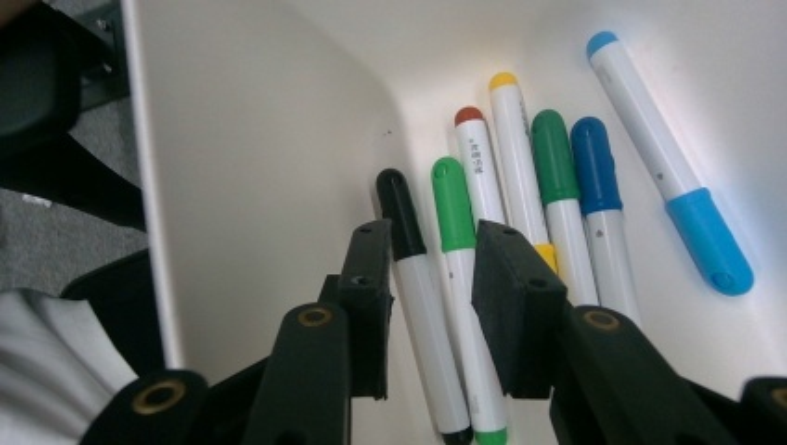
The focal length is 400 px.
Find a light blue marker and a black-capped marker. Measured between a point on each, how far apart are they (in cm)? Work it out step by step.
Light blue marker: pixel (663, 167), depth ≈ 18.0 cm
Black-capped marker: pixel (414, 279), depth ≈ 18.9 cm
Difference across the image ≈ 12.3 cm
Depth difference = 18.9 - 18.0 = 0.9 cm
Distance = √(difference across the image² + depth difference²) = √(12.3² + 0.9²) = 12.3 cm
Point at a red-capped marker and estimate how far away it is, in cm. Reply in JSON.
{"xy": [477, 167], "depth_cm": 19.6}
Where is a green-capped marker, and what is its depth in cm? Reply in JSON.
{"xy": [455, 279], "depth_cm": 18.7}
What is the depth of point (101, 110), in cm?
110.0
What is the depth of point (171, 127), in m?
0.085
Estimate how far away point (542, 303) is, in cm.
7.1
